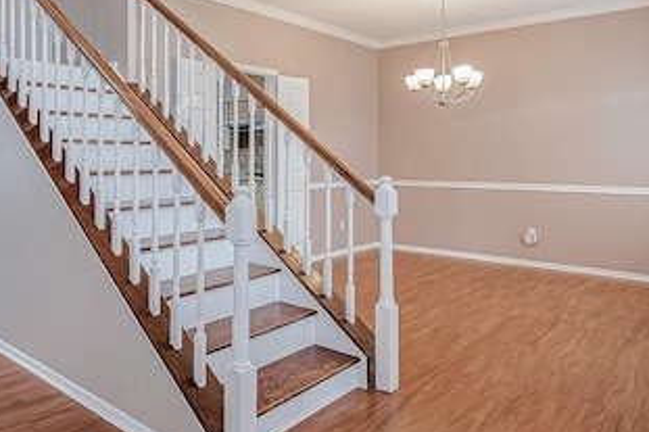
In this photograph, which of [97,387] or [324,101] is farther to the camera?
[324,101]

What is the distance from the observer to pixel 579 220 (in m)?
5.82

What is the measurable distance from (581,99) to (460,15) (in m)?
1.38

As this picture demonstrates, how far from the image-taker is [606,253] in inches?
226

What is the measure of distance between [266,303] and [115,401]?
99 centimetres

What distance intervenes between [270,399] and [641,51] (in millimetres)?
4847

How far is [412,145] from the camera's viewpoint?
6.68 metres

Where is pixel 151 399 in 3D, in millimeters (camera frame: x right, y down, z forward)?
(-725, 743, 2239)

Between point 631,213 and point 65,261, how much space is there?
4.99m

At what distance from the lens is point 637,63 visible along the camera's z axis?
18.0 feet

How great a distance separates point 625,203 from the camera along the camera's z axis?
562 centimetres

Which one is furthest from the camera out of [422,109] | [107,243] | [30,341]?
[422,109]

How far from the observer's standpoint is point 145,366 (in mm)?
2234

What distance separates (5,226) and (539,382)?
9.82 feet

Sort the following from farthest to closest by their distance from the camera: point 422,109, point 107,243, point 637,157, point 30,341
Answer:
1. point 422,109
2. point 637,157
3. point 30,341
4. point 107,243

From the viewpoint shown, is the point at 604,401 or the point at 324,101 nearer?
the point at 604,401

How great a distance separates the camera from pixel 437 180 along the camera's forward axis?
659cm

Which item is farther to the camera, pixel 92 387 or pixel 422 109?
pixel 422 109

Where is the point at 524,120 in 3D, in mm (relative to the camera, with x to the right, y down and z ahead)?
(1954, -1021, 6033)

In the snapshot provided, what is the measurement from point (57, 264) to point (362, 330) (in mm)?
1604

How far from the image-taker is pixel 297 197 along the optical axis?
5.62 meters

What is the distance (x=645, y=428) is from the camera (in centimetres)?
277

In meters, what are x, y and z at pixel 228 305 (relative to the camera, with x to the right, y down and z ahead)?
(-0.51, 0.45, 2.81)
